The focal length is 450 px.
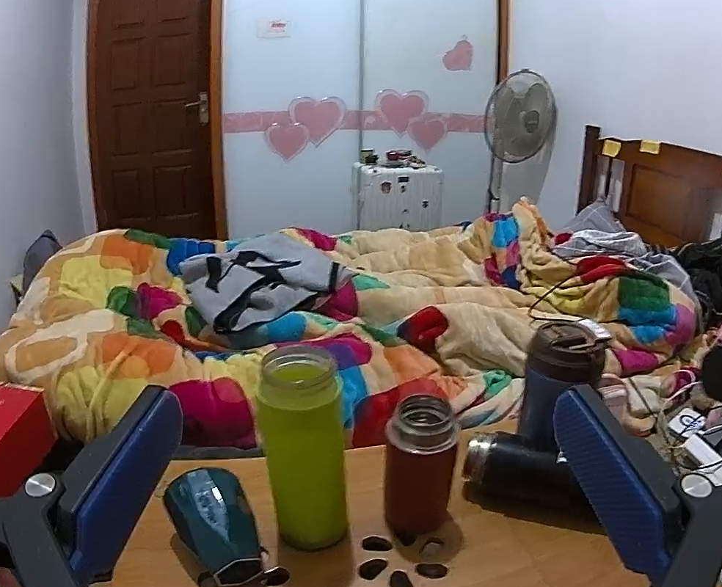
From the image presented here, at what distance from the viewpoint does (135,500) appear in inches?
3.56

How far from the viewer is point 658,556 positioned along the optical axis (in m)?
0.064

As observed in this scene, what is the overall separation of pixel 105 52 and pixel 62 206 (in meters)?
1.004

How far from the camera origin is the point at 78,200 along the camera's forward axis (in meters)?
2.475

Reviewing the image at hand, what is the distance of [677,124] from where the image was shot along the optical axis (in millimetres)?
1196

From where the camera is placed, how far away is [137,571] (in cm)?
30.4

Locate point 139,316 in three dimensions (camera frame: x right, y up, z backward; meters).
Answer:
(-0.506, -0.059, -0.944)

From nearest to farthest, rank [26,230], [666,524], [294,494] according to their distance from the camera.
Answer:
[666,524]
[294,494]
[26,230]

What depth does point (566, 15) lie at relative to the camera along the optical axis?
163.3 cm

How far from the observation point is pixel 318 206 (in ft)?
7.646

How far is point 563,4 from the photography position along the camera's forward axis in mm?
1623

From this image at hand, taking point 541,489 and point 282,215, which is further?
point 282,215

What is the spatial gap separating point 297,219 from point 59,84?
1705 mm

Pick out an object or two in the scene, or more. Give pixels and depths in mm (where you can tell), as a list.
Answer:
- teal cup [212,511]: 316 mm
- colourful quilt [370,316]
- lime green flask [304,448]: 308 mm
- red-brown flask [419,467]: 334 mm

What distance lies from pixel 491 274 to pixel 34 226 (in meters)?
2.155

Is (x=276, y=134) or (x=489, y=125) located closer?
(x=489, y=125)

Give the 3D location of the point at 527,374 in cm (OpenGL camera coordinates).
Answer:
(16.4, -8.2, -42.0)

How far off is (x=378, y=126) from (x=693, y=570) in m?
2.355
